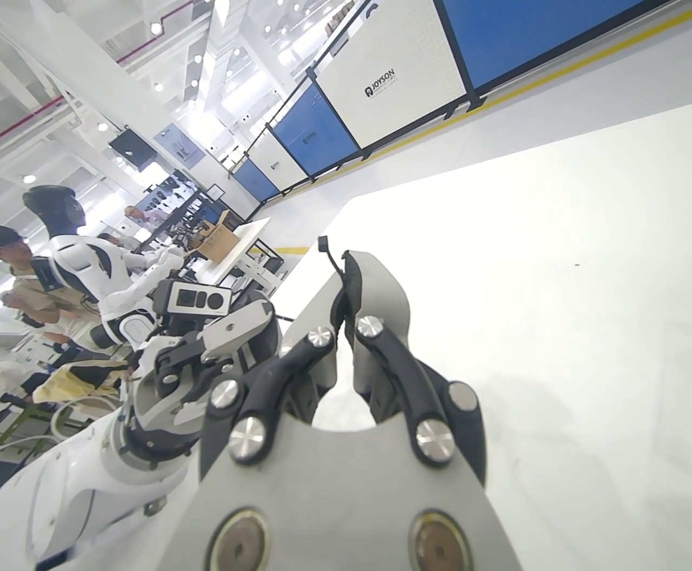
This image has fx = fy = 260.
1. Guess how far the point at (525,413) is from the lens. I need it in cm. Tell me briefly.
Maybe 18.6 cm.
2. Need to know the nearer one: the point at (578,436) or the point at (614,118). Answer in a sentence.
Pretty sure it's the point at (578,436).
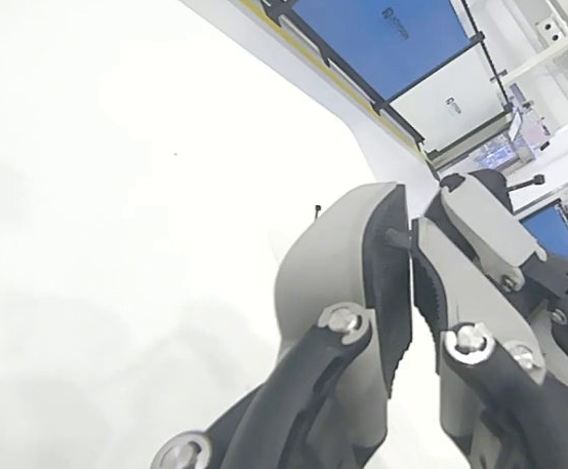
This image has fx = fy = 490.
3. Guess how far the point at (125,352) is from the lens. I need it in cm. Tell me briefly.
Maybe 26.3 cm.
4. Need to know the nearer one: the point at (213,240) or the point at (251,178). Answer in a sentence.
Pretty sure it's the point at (213,240).
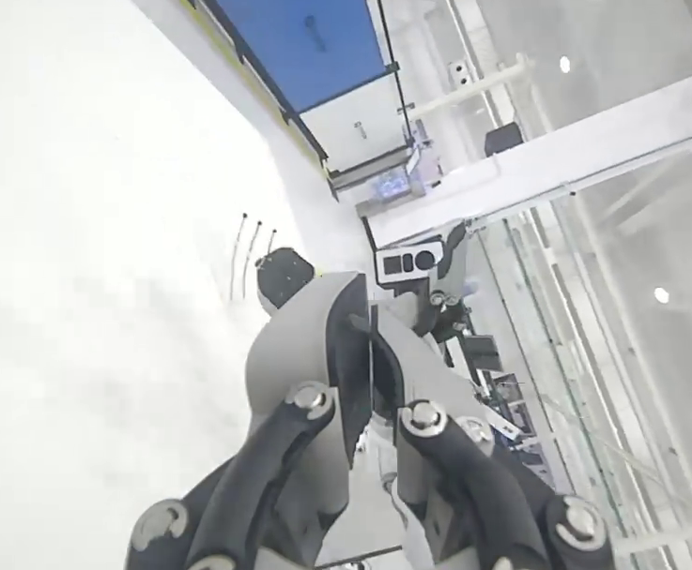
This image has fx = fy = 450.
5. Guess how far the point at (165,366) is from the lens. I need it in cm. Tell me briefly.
Maybe 33.4 cm.
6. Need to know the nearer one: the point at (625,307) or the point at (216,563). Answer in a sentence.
Pretty sure it's the point at (216,563).
